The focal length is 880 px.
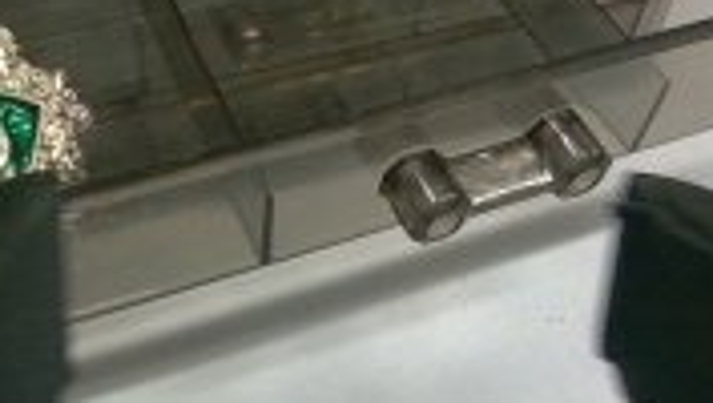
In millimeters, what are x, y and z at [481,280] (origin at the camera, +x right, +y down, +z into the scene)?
(31, 20, 227)

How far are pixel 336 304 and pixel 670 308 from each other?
135 mm

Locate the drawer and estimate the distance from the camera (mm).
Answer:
[352,122], 123 mm

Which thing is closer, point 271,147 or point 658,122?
point 271,147

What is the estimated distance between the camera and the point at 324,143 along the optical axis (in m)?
0.12

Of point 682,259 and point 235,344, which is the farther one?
point 235,344

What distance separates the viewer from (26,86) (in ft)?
0.46

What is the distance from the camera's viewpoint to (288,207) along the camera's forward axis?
13.0cm

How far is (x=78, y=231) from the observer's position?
0.11 m

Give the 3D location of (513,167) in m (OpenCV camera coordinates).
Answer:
(0.024, -0.005, 0.140)

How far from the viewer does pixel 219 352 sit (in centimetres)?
20.5

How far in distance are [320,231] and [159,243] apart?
27 millimetres

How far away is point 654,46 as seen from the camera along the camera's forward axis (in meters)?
0.14

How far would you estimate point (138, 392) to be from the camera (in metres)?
0.20

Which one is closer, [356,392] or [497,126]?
[497,126]

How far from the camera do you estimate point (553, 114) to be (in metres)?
0.14

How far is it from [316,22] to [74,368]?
9.9cm

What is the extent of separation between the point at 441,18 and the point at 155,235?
0.12 metres
